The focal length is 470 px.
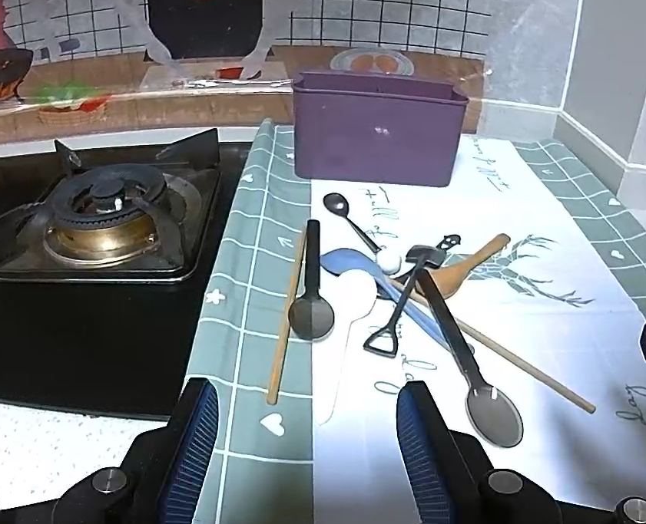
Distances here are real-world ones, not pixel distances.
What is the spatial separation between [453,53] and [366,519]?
0.612 m

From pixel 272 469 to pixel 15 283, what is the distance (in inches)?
11.10

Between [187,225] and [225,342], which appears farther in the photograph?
[187,225]

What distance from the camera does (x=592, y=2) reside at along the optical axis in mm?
534

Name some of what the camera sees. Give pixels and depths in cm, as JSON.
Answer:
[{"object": "wooden chopstick", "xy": [284, 323], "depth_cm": 33.7}]

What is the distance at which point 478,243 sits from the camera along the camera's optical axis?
443 millimetres

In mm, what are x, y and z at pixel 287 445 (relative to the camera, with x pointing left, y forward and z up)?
(20, 259, -106)

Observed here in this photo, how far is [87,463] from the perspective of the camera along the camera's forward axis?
0.773ft

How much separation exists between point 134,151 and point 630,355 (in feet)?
1.957

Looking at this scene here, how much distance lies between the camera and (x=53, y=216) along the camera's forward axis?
39.7 centimetres

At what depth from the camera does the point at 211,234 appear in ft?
1.378

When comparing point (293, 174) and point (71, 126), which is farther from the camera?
point (71, 126)

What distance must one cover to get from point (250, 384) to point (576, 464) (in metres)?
0.214

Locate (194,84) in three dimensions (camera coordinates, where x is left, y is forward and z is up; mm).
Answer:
(182, 627, 255)

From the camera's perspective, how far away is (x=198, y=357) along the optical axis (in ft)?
0.952

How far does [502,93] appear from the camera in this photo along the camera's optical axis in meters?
0.656

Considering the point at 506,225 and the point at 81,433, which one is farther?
the point at 506,225

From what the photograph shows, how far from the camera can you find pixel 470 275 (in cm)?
40.2
